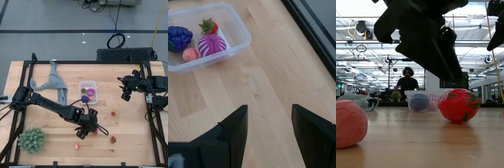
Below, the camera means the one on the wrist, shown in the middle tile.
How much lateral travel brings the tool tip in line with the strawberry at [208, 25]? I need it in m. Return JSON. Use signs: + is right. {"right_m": -0.109}
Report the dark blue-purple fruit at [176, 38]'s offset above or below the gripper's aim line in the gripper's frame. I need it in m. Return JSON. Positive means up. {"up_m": 0.039}
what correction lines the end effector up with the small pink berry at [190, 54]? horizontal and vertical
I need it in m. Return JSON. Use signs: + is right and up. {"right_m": -0.134, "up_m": 0.009}
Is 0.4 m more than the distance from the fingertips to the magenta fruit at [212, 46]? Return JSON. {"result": true}
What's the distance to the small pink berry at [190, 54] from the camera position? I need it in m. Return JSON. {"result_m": 0.288}
